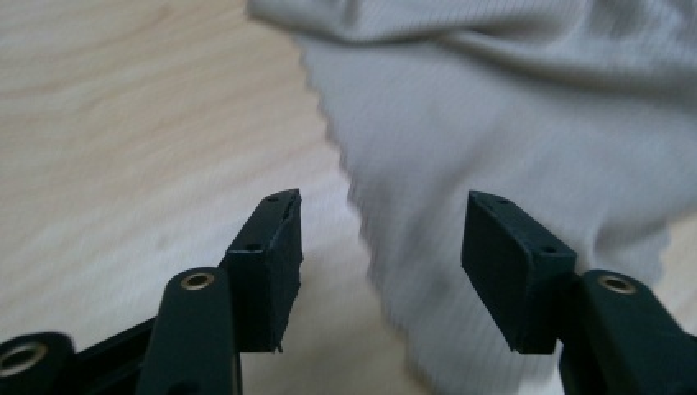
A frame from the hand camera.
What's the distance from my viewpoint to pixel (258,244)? About 7.1 centimetres.
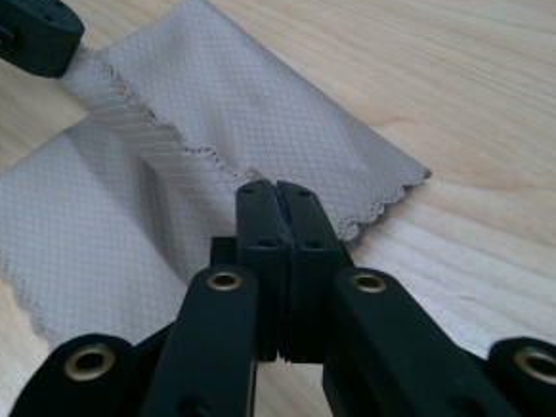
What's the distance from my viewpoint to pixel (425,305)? About 13.7 centimetres.
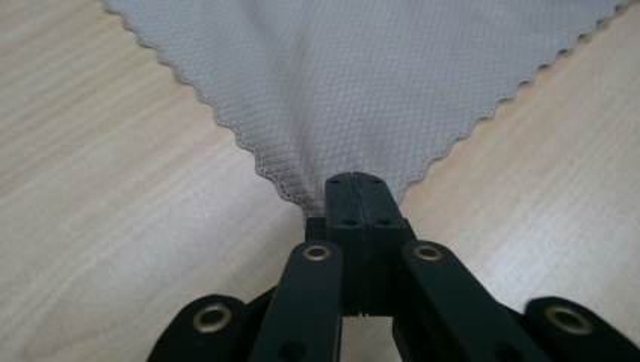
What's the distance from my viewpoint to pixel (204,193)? About 12.0 centimetres.
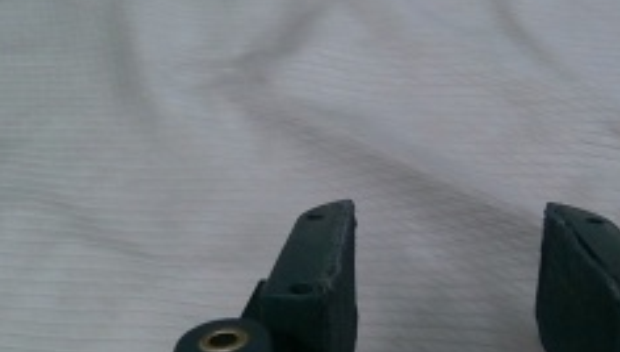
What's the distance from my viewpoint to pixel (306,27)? About 17.9 centimetres.
